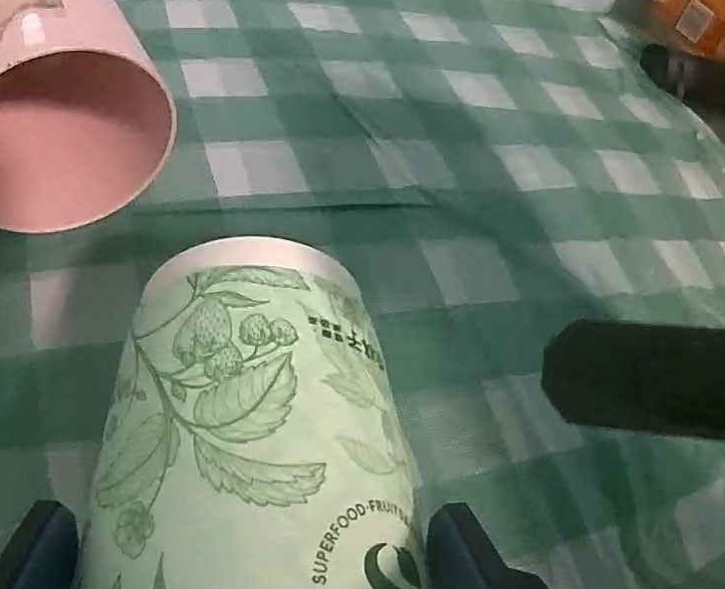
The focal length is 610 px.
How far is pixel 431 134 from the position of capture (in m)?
0.277

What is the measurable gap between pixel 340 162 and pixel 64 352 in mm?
134

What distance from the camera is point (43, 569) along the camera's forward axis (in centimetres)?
8.3

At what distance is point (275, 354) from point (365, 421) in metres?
0.021

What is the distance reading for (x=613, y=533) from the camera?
0.190 metres

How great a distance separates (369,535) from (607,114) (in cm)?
32.9

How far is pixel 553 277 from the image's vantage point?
0.248 m

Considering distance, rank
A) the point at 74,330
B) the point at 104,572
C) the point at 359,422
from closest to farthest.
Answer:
the point at 104,572, the point at 359,422, the point at 74,330

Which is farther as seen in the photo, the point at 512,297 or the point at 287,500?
the point at 512,297

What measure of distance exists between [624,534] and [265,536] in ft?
0.515

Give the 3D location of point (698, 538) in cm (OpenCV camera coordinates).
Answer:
(13.6, 8.9, 20.0)

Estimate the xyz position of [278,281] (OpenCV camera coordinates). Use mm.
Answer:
(-18, -3, 128)

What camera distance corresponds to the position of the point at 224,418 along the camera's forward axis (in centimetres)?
10.3

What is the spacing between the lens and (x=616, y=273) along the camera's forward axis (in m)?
0.264

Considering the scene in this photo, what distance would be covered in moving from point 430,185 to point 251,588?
0.656 feet

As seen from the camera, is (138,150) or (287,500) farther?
(138,150)

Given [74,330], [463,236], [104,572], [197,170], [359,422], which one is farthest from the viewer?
[463,236]

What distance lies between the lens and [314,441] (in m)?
0.104

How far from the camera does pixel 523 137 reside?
0.300m

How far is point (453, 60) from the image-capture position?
1.065 ft

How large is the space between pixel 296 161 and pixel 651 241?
0.181 meters

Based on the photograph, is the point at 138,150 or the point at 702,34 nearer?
the point at 138,150

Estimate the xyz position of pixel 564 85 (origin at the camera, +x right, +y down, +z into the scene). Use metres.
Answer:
(0.128, -0.128, 0.349)
